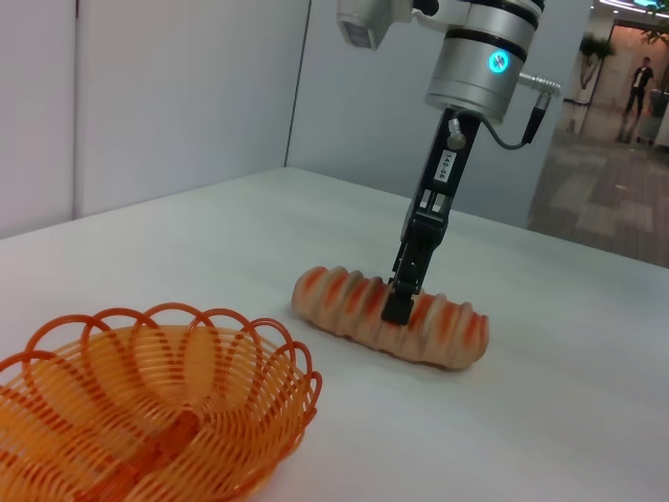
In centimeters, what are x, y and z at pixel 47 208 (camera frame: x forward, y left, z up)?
(55.7, 24.3, 3.9)

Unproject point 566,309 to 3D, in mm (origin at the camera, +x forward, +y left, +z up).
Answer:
(576, -214, -50)

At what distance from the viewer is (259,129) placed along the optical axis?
831 millimetres

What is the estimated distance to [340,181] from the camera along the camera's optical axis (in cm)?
89.9

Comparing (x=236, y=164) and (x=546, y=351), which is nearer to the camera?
(x=546, y=351)

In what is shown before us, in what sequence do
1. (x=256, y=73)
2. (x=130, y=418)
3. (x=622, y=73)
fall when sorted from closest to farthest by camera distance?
(x=130, y=418) < (x=256, y=73) < (x=622, y=73)

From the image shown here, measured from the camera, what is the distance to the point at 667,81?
3.906 metres

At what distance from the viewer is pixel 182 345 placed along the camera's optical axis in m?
0.345

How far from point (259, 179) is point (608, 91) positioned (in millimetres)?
3800

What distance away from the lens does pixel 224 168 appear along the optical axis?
783 millimetres

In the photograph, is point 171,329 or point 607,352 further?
point 607,352

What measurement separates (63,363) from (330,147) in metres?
0.655

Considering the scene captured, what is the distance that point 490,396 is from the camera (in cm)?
41.1

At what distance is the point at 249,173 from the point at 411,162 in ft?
0.741

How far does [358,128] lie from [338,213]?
200 mm

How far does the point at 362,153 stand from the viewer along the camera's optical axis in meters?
0.902

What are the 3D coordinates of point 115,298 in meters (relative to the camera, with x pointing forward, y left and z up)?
(0.454, 0.150, -0.032)

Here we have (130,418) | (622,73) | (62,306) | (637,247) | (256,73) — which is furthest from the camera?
(622,73)

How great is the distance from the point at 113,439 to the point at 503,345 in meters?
0.299

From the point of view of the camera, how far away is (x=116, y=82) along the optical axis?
0.583m

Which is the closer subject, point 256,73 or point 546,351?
point 546,351

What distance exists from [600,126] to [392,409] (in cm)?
415.0

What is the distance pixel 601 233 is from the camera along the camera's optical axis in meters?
2.670
